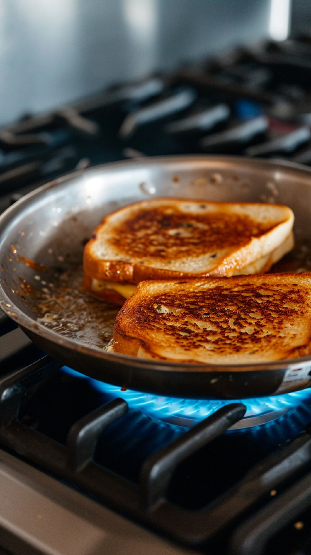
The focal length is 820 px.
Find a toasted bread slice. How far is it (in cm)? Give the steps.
Location: (183, 242)
Edge pixels: (85, 257), (291, 227)
Size in the image = sqrt((291 - 85)^2 + (257 - 227)^2) = 208 px
Actual size: about 12.5 cm
Depth = focal length * actual size / size in the image = 820 * 12.5 / 208 = 49.3 cm
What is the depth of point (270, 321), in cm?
40.7
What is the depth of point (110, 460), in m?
0.37
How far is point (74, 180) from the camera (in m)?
0.52
